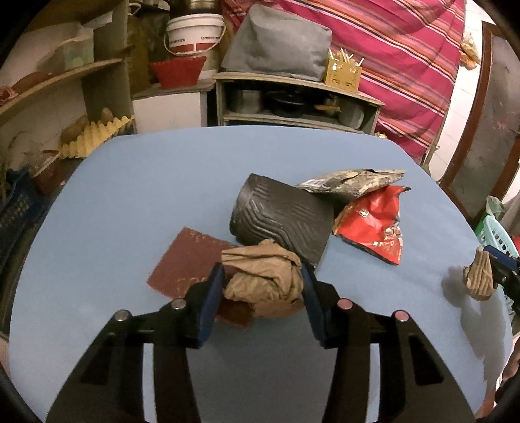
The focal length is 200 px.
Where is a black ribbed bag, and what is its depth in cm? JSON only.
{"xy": [279, 218], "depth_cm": 14.0}
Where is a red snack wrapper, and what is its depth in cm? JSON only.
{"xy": [373, 224], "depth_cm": 17.8}
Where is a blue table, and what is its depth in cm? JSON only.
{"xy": [162, 182], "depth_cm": 23.1}
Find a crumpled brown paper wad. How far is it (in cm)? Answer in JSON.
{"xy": [265, 279], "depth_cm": 10.7}
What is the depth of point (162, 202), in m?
0.206
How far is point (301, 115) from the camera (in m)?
0.862
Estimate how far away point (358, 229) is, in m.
0.180
